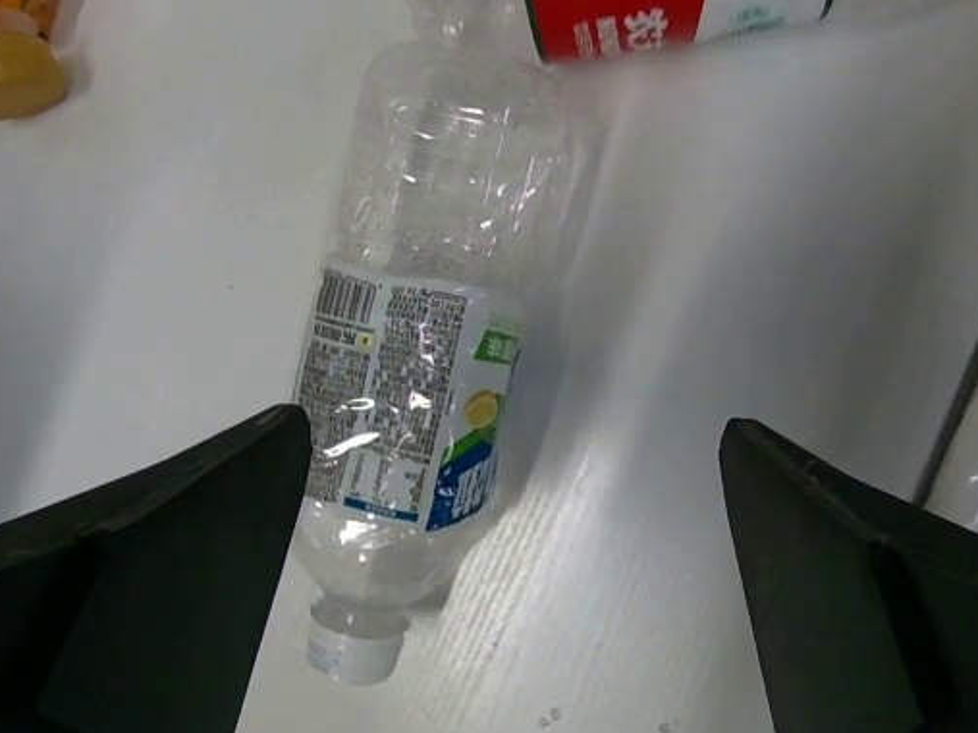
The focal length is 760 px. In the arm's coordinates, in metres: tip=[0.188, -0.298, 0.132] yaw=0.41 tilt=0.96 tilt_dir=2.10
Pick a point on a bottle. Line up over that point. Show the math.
Bottle: at (458, 162)
Going straight down, the gripper lands at: (583, 413)
Gap right in the image ≈ -0.047 m
Gap up in the image ≈ 0.091 m
Image right, in the arm's axes = (cos(yaw), sin(yaw)) = (cos(0.41), sin(0.41)) = (0.917, 0.399)
Image up, in the arm's axes = (-sin(yaw), cos(yaw)) = (-0.399, 0.917)
Move = gap right · image right + gap up · image up = -0.047 · (0.917, 0.399) + 0.091 · (-0.399, 0.917) = (-0.079, 0.065) m
Goal = tip + move = (0.188, -0.298) + (-0.079, 0.065) = (0.109, -0.233) m
Length of the move = √((-0.079)² + 0.065²) = 0.102 m
Lined up before the move (within 0.02 m)? 0.102 ≥ 0.02, so no
